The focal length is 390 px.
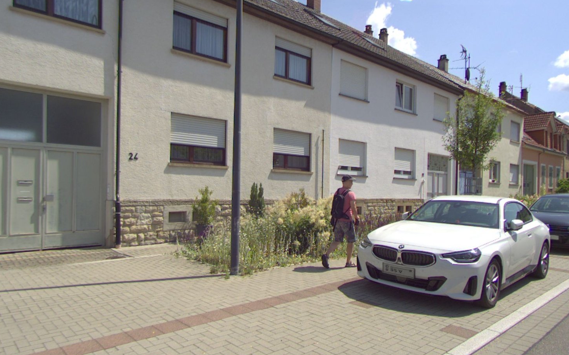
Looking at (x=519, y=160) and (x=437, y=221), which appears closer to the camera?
(x=437, y=221)

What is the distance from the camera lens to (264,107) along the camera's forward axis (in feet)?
40.1

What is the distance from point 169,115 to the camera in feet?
32.9

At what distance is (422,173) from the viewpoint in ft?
61.7

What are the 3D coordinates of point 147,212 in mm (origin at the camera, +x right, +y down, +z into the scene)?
(-3457, 843, 9518)

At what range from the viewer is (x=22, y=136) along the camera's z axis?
313 inches

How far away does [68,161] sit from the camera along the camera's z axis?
338 inches

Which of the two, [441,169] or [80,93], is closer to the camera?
[80,93]

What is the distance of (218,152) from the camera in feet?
38.5

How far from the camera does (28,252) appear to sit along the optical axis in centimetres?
788

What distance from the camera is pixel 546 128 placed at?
3201cm

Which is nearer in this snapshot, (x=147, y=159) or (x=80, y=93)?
(x=80, y=93)

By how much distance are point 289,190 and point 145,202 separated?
5.03 m

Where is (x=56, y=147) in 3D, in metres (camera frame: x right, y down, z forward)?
(-5.12, -0.66, 8.41)

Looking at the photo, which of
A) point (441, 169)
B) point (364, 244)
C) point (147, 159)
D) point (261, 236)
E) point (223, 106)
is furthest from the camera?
point (441, 169)

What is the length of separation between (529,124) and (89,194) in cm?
3432

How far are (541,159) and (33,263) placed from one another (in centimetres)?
3426

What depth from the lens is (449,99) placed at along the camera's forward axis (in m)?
20.9

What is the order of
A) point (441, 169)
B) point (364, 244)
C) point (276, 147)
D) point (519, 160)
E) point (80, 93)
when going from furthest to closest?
point (519, 160), point (441, 169), point (276, 147), point (80, 93), point (364, 244)

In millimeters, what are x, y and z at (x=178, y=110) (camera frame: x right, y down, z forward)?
(-2834, -1731, 10236)

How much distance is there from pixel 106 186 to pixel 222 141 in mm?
3525

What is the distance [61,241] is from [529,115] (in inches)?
1428

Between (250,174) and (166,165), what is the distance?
2803mm
